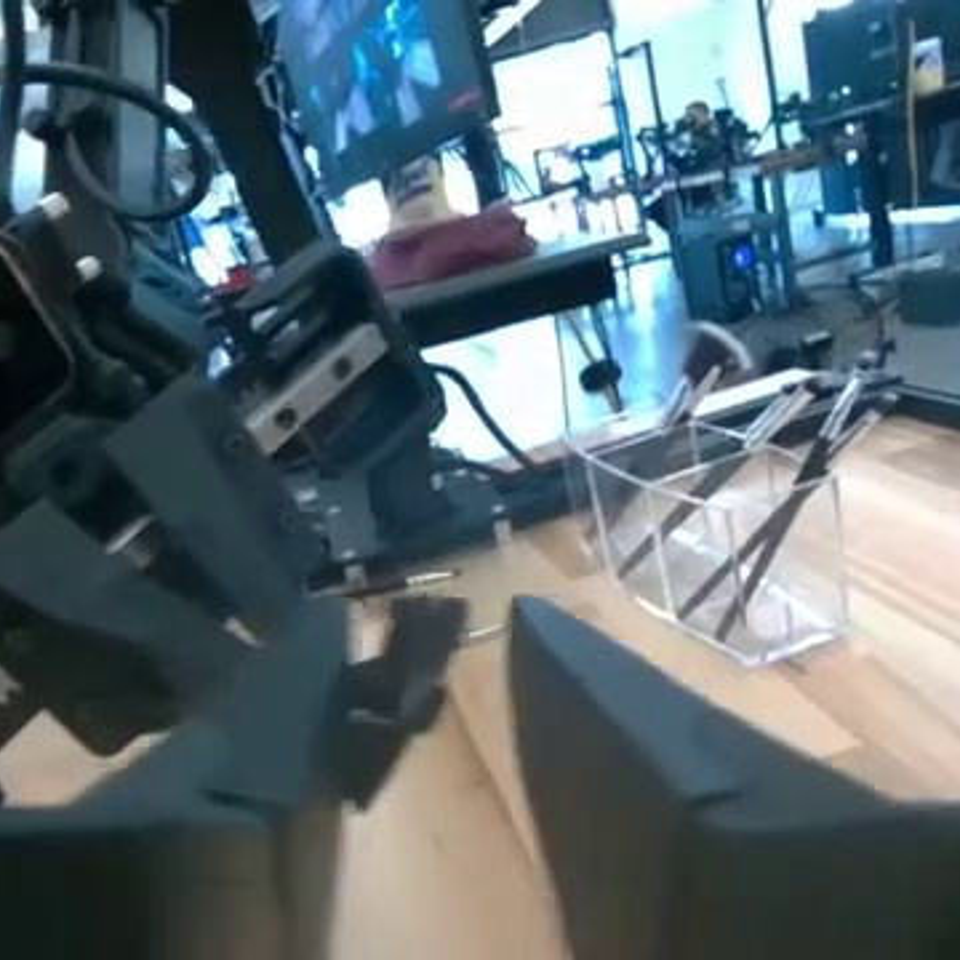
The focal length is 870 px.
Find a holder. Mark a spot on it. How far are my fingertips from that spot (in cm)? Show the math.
Where the fingertips would meet: pixel (438, 634), depth ≈ 10.9 cm
Holder: pixel (716, 534), depth ≈ 39.0 cm
Ahead = object depth − fingertip depth = 39.0 − 10.9 = 28.1 cm
Right of the fingertips ≈ 15.2 cm
Down from the fingertips ≈ 0.3 cm
Distance = √(ahead² + right² + down²) = √(28.1² + 15.2² + 0.3²) = 31.9 cm
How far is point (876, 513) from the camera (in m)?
0.50
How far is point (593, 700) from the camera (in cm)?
7.8
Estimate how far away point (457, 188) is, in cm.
124.7
